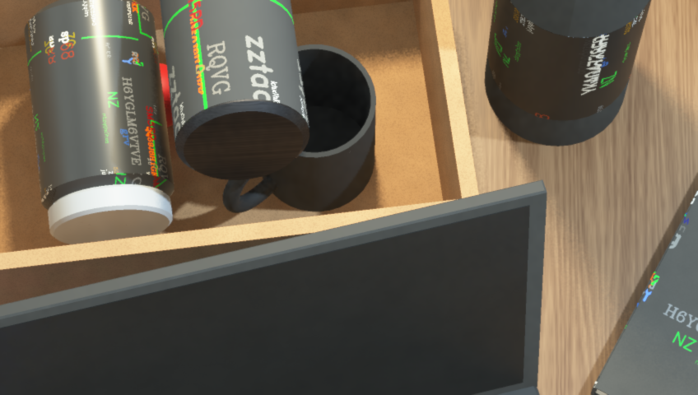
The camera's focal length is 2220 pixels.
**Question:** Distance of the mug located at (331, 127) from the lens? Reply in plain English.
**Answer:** Roughly 1.36 m from the viewpoint.

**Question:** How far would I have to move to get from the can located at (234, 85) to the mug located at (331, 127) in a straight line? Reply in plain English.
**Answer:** I'd say 0.18 m.

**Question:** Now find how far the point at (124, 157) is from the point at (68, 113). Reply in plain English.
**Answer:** They're about 0.04 m apart.

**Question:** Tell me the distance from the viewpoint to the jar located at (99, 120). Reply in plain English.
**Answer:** About 1.26 m from the camera.

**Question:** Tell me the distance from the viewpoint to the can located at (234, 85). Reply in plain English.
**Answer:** The camera is 1.19 m from the can located at (234, 85).

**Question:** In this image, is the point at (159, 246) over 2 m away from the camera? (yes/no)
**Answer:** No

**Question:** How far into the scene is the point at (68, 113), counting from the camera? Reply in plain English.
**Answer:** Maybe 1.26 m.

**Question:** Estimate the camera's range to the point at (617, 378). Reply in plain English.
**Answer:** I'd say 1.29 m.

